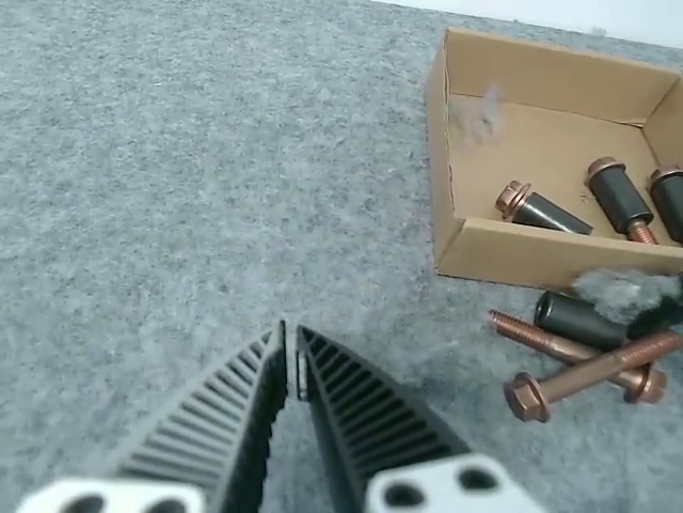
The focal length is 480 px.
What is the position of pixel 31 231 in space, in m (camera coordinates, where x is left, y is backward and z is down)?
(0.131, -0.206, -0.014)

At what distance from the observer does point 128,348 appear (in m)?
0.18

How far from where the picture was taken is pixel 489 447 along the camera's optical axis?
17.9cm

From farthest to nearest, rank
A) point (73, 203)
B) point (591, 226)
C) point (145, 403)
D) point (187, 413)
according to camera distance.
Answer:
point (591, 226), point (73, 203), point (145, 403), point (187, 413)

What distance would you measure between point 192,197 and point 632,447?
0.21 m

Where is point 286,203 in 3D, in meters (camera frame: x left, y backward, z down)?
(0.025, -0.226, -0.028)

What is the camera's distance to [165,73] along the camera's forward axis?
0.27m

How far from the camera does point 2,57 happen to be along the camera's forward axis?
0.27 meters

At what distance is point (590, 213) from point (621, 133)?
80 mm

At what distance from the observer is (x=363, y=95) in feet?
0.90

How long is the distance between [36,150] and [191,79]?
0.282ft

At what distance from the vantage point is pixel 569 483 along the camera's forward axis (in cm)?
17.5

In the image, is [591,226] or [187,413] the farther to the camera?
[591,226]

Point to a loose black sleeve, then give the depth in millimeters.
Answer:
(582, 317), 200 millimeters

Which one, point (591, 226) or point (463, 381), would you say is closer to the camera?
point (463, 381)

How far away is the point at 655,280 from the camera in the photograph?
0.21 meters

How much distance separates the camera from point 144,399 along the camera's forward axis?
0.569 feet

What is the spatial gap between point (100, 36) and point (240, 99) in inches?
3.83
